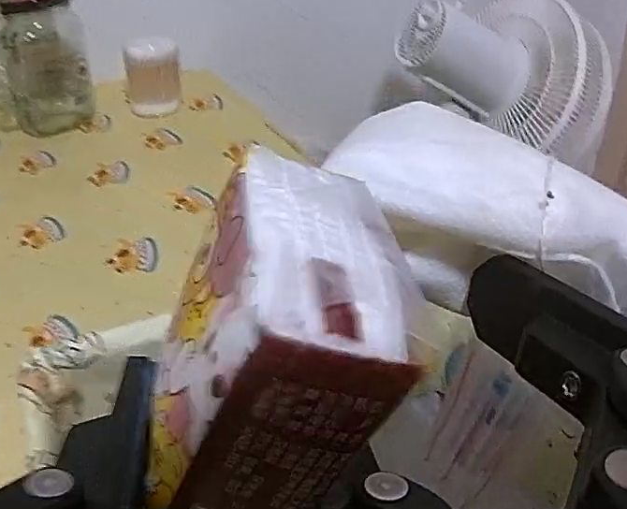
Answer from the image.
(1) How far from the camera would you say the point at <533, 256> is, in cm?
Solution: I'd say 10.5cm.
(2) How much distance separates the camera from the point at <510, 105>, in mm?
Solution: That's 673mm.
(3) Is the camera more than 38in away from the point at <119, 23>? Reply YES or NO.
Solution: NO.
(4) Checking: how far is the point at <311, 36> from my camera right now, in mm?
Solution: 718mm or so.
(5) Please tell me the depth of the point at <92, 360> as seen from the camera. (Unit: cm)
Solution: The point at <92, 360> sits about 17.6cm away.
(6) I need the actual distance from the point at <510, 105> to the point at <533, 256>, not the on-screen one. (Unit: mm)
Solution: They're about 631mm apart.
